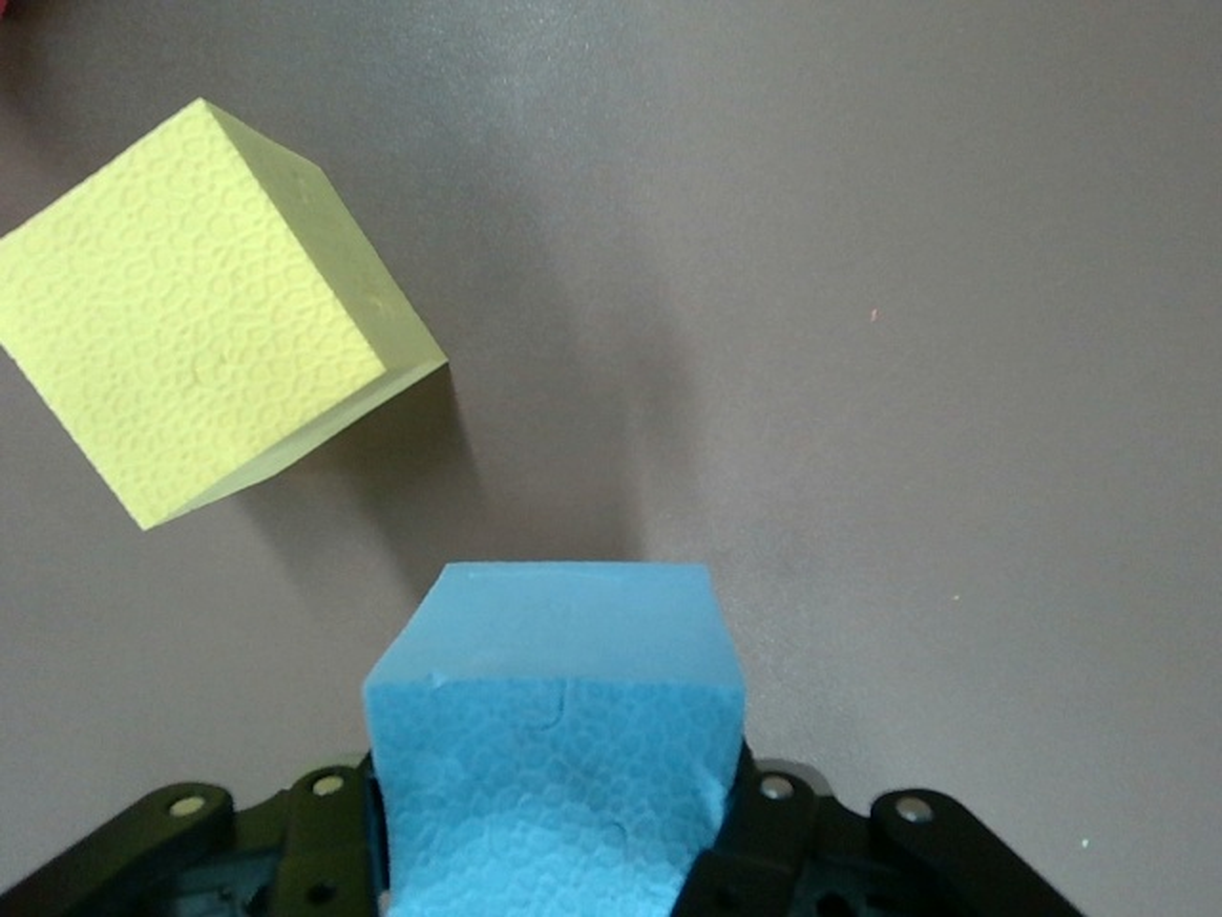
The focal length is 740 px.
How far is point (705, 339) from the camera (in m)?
0.208
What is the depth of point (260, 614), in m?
0.217
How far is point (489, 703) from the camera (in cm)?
11.3
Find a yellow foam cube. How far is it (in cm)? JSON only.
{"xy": [205, 319], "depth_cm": 14.2}
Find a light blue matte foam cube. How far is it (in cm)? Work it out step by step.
Location: (554, 705)
Edge pixels: (373, 740), (741, 740)
Size in the image = 741 - 373 = 368 px
Real size ~ 5.8 cm
Depth = focal length * real size / size in the image = 740 * 5.8 / 368 = 11.7 cm
